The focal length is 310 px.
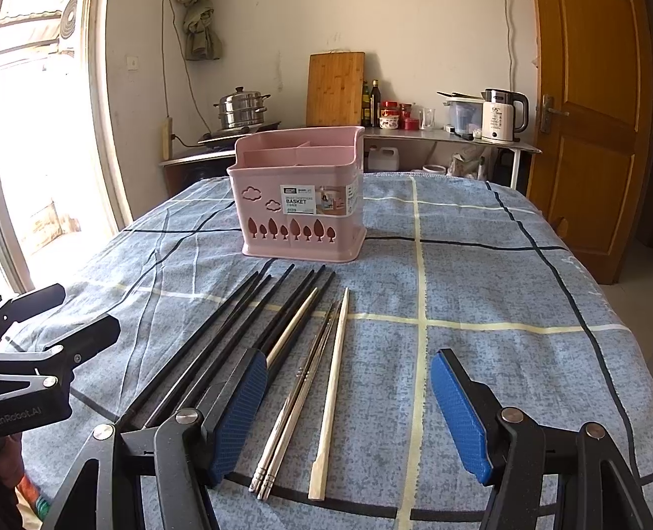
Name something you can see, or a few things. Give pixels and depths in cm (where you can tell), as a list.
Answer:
- wooden door [593,107]
- blue checked tablecloth [488,292]: 26.3 cm
- pink utensil basket [301,207]: 32.9 cm
- kettle [501,115]: 100.3 cm

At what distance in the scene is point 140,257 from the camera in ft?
1.310

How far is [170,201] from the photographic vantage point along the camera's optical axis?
632mm

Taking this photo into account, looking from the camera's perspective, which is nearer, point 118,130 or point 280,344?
point 280,344

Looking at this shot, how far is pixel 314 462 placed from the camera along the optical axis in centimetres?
14.9

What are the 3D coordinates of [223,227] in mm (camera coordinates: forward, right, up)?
(460, -162, 60)

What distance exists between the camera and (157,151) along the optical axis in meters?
1.378

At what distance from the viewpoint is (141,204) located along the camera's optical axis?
1357 millimetres

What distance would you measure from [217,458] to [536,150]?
140.8 centimetres

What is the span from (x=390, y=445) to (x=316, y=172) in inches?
9.89

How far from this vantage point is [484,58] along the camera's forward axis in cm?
121.6

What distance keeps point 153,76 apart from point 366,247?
5.258ft

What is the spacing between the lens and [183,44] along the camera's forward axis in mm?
1313

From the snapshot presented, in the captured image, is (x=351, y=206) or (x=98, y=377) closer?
(x=98, y=377)

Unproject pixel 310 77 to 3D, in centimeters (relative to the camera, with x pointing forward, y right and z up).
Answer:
(147.7, -10.4, 104.5)

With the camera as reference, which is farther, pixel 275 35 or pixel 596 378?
pixel 275 35

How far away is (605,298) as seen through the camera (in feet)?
0.748

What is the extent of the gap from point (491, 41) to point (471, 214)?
4.882ft
